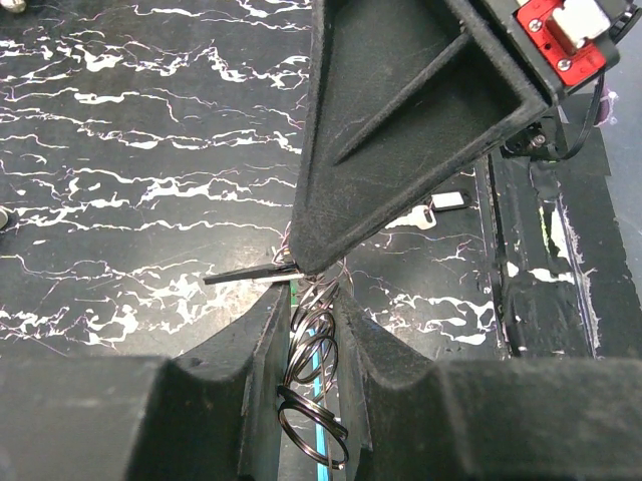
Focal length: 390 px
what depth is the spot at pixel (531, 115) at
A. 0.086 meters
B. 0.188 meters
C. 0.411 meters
A.
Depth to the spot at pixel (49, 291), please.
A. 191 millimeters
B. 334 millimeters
B.
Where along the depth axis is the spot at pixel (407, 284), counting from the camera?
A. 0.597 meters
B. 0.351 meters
B.
